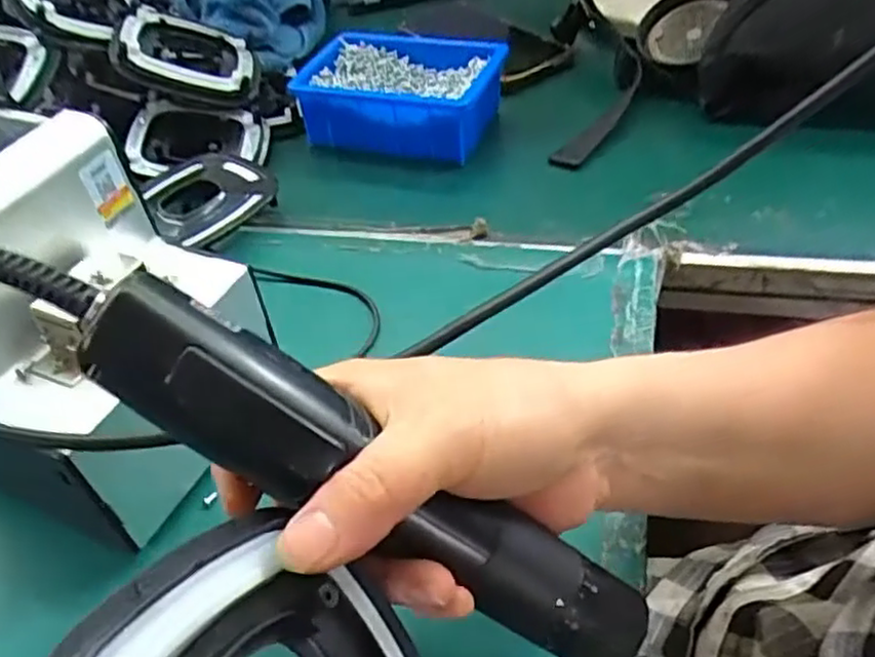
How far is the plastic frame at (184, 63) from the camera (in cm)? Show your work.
Endpoints: (113, 36), (258, 85)
Actual size ≈ 12.3 cm
Size in pixels = sqrt((258 - 113)^2 + (85 - 36)^2) = 153 px
Focal length ≈ 710 px
Distance = focal length * actual size / size in pixels = 710 * 12.3 / 153 = 57.1 cm
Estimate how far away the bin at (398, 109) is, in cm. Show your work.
Endpoints: (289, 85), (500, 104)
Actual size ≈ 16.5 cm
Size in pixels = sqrt((500 - 289)^2 + (104 - 85)^2) = 212 px
Distance = focal length * actual size / size in pixels = 710 * 16.5 / 212 = 55.3 cm
